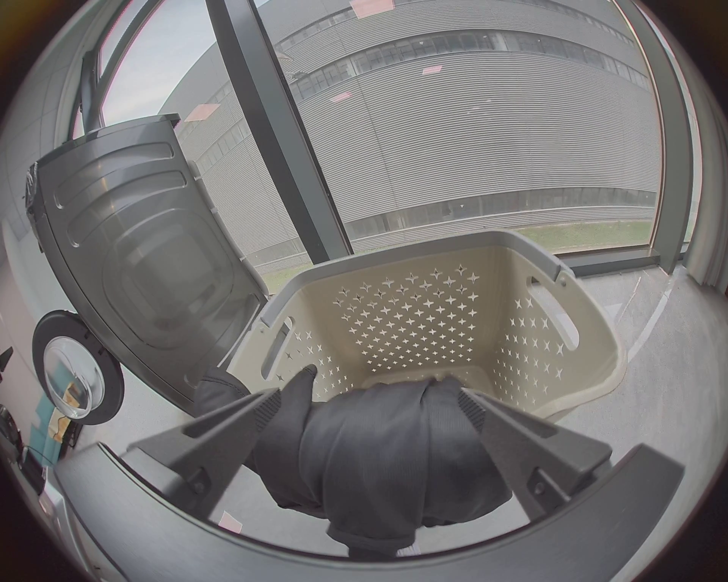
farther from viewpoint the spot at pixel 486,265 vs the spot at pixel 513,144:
The spot at pixel 513,144.
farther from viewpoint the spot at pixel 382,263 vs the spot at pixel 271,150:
The spot at pixel 271,150.
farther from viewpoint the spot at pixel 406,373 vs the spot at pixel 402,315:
The spot at pixel 406,373.
